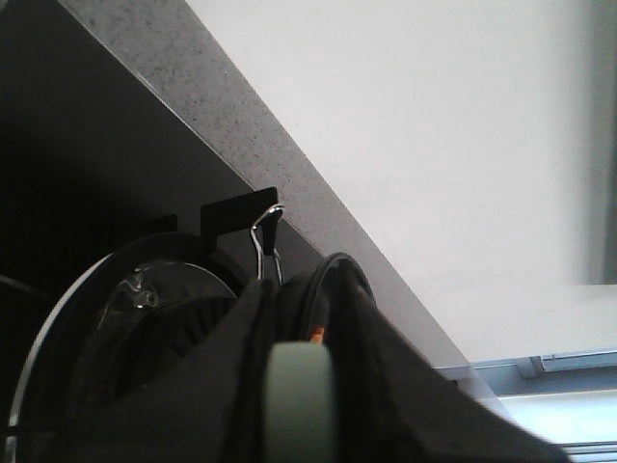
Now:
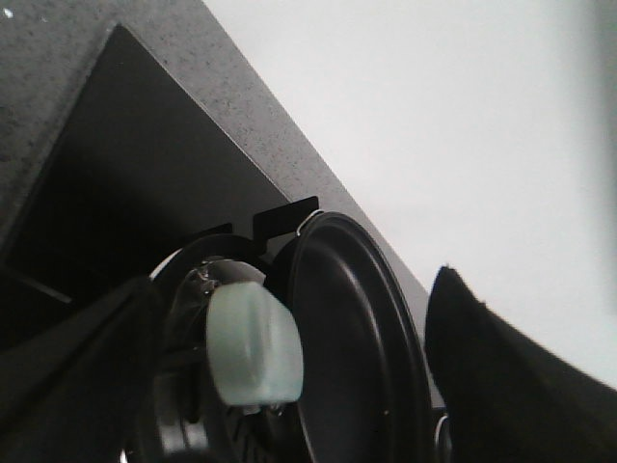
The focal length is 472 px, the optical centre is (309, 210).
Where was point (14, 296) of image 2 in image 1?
out of view
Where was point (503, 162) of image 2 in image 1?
[479, 138]
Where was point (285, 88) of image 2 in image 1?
[243, 51]
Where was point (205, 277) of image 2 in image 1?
[138, 288]
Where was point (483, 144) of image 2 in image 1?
[459, 119]
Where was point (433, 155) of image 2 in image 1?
[405, 130]
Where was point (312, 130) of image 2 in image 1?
[274, 100]
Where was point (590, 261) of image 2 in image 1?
[557, 237]
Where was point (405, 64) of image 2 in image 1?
[378, 29]
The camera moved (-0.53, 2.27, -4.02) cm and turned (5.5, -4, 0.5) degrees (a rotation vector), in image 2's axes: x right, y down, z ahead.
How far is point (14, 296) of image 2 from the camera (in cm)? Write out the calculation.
Match in image 1: out of view, so can't triangulate
Depth by eye ≈ 19.1 cm
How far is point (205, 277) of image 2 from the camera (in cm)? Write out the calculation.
Match in image 1: (138, 288)
Lens distortion: small
Corrected for the turn = (138, 288) rotated by (-5.5, 4, -0.5) degrees = (172, 334)
Parallax in y = 334 - 277 = 57 px
Pixels from centre = 334 - 210 = 124 px
Depth = (focal length × move down - pixels from centre × move ahead) / parallax = (472 × 2.27 - 124 × (-4.02)) / 57 = (1071.44 - (-498.48)) / 57 = 1569.92 / 57 = 27.5 cm
